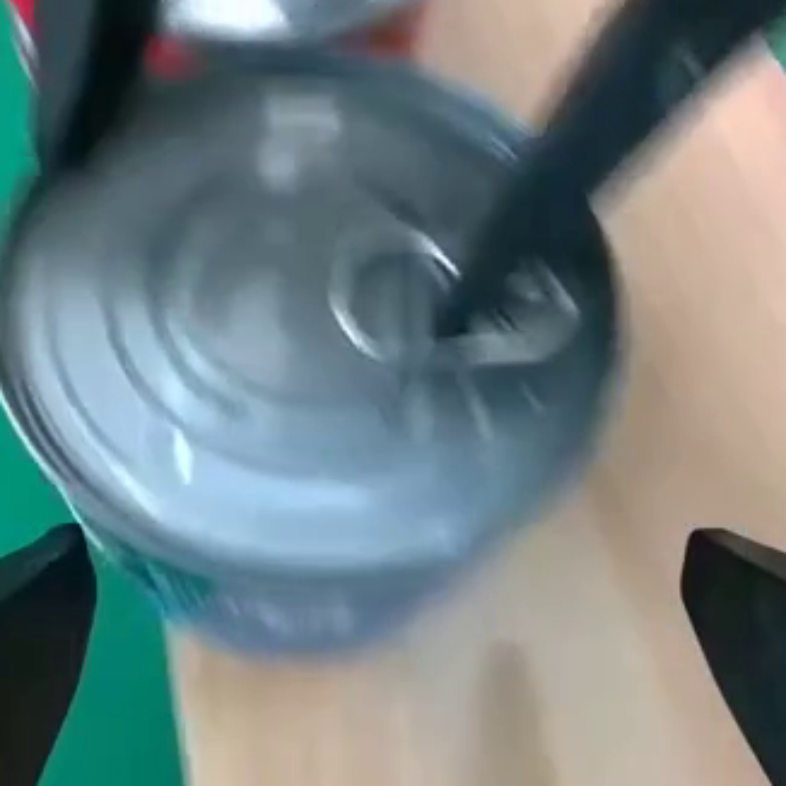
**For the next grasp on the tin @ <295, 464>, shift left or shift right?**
left

